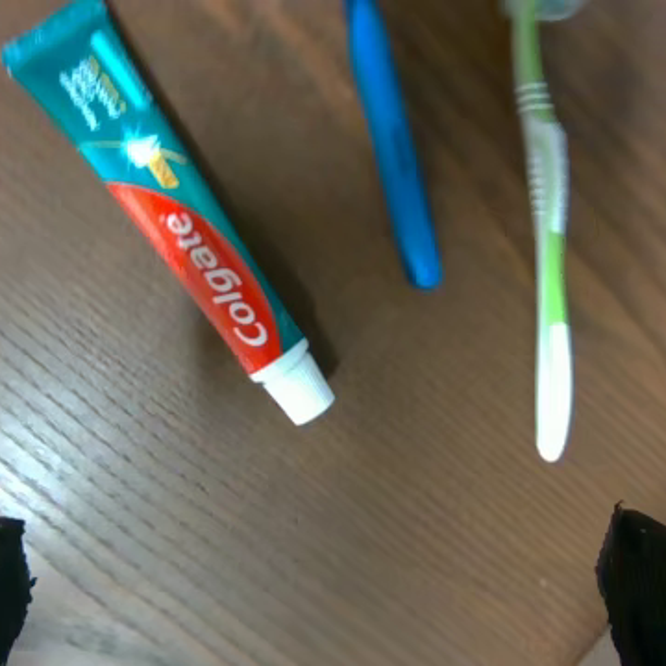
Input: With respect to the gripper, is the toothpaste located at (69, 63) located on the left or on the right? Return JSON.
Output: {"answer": "left"}
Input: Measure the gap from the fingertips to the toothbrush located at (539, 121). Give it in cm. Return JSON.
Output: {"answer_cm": 16.9}
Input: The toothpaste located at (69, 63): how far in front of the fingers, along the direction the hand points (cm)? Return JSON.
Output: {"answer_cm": 12.4}
